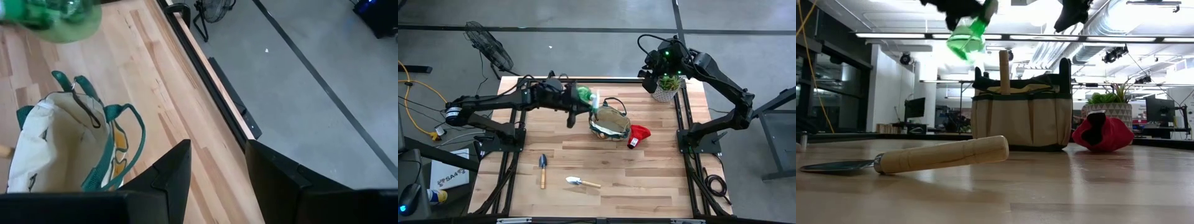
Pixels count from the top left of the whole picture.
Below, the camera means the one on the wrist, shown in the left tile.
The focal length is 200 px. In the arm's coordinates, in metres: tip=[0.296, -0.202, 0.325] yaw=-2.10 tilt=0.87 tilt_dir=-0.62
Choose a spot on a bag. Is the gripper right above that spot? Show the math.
Bag: at (56, 149)
Spot straight below the gripper: (189, 201)
Error right in the picture ≈ -0.223 m
Error up in the picture ≈ 0.065 m
Picture right, in the arm's axes = (cos(yaw), sin(yaw)) = (cos(-2.10), sin(-2.10)) = (-0.505, -0.863)
Picture up, in the arm's axes = (-sin(yaw), cos(yaw)) = (0.863, -0.505)
Move = error right × picture right + error up × picture up = -0.223 × (-0.505, -0.863) + 0.065 × (0.863, -0.505) = (0.169, 0.160) m
New position = tip + move = (0.296, -0.202) + (0.169, 0.160) = (0.465, -0.042) m
Length of the move = √(0.169² + 0.160²) = 0.233 m
Lined up (within 0.02 m)? 0.233 ≥ 0.02, so no
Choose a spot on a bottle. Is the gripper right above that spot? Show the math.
Bottle: at (53, 18)
Spot straight below the gripper: (189, 201)
Error right in the picture ≈ -0.163 m
Error up in the picture ≈ 0.148 m
Picture right, in the arm's axes = (cos(yaw), sin(yaw)) = (cos(-2.10), sin(-2.10)) = (-0.505, -0.863)
Picture up, in the arm's axes = (-sin(yaw), cos(yaw)) = (0.863, -0.505)
Move = error right × picture right + error up × picture up = -0.163 × (-0.505, -0.863) + 0.148 × (0.863, -0.505) = (0.210, 0.066) m
New position = tip + move = (0.296, -0.202) + (0.210, 0.066) = (0.506, -0.136) m
Length of the move = √(0.210² + 0.066²) = 0.220 m
Lined up (within 0.02 m)? 0.220 ≥ 0.02, so no
